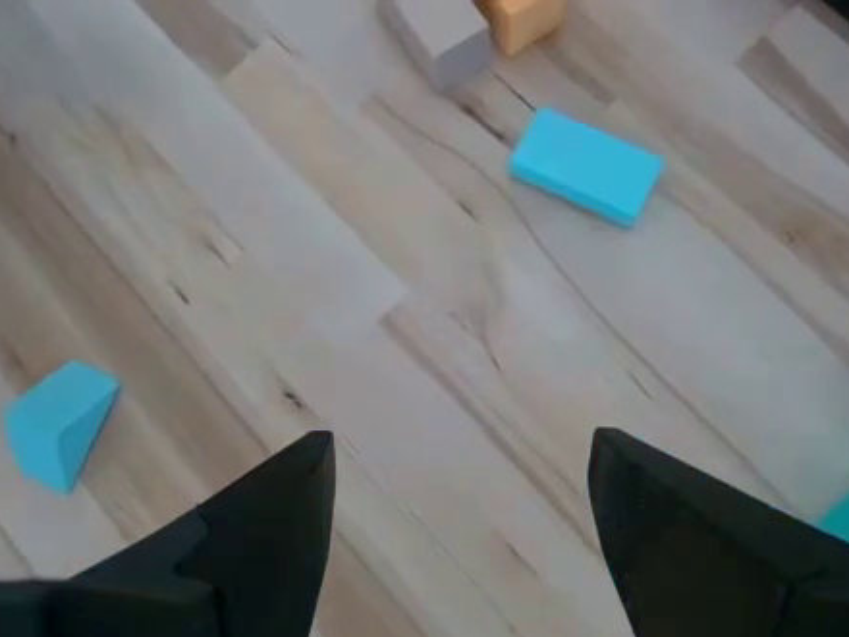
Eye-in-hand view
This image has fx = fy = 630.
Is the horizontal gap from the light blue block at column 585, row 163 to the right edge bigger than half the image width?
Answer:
No.
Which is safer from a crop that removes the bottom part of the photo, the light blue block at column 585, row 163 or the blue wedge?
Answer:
The light blue block.
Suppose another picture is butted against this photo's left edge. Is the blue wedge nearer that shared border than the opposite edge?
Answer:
Yes.
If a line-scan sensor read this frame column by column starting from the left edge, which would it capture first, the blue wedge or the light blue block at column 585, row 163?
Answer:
The blue wedge.
